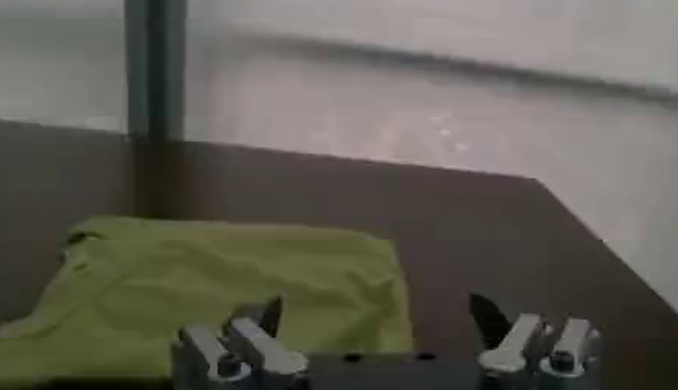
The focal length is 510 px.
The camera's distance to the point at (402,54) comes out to 953 mm.
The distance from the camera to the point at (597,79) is 995 mm.
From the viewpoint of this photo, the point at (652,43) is 976 mm away.
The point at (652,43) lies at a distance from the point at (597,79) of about 126 mm.
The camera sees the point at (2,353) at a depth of 307 mm.
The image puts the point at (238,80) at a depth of 949 mm.
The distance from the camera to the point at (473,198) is 702 mm.
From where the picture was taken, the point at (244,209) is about 580 mm away.
